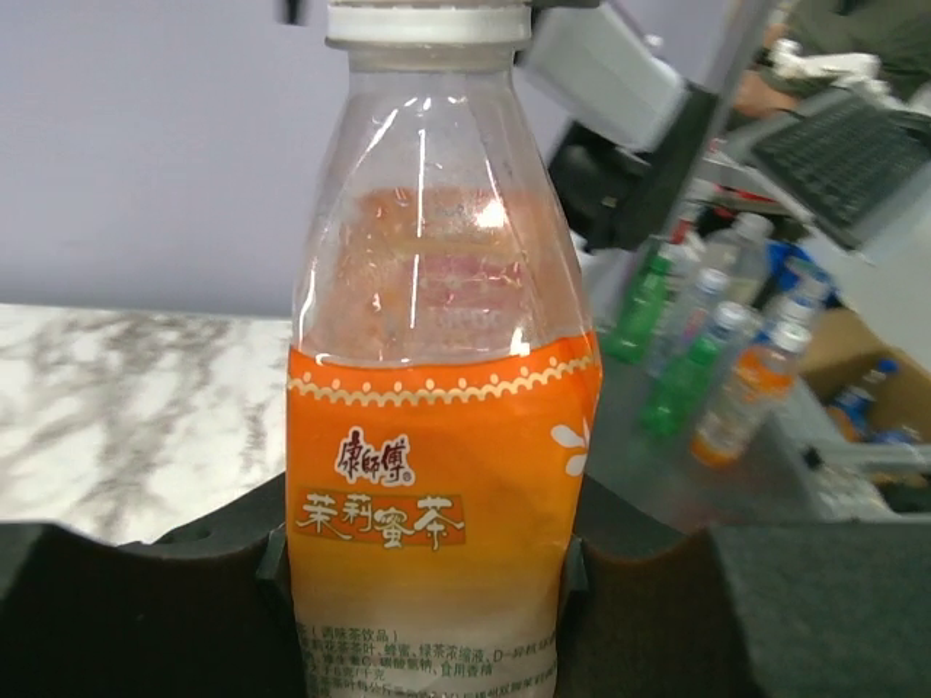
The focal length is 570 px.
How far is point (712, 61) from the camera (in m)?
0.66
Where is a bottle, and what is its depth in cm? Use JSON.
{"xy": [444, 370], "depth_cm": 7.0}
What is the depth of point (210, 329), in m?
0.78
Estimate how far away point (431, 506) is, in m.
0.07
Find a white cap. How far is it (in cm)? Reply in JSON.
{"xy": [376, 22], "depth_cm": 7.1}
